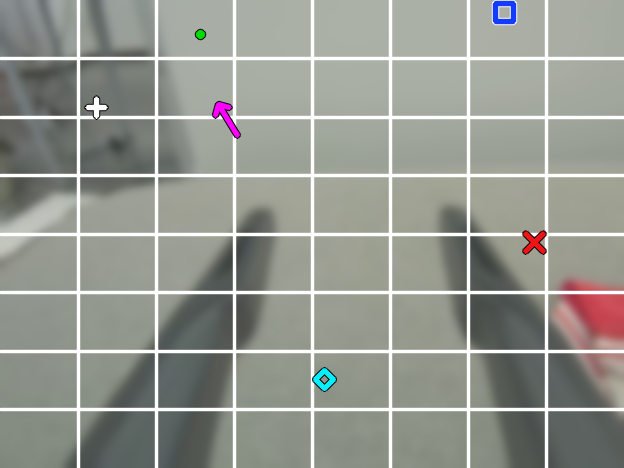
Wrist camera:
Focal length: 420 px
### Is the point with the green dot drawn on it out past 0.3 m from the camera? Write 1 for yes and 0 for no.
1

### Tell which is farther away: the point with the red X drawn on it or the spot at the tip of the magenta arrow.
spot at the tip of the magenta arrow

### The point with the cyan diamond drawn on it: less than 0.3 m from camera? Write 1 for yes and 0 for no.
1

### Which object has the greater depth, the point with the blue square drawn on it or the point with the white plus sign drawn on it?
point with the white plus sign drawn on it

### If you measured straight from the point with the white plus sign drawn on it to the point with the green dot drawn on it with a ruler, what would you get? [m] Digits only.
1.73

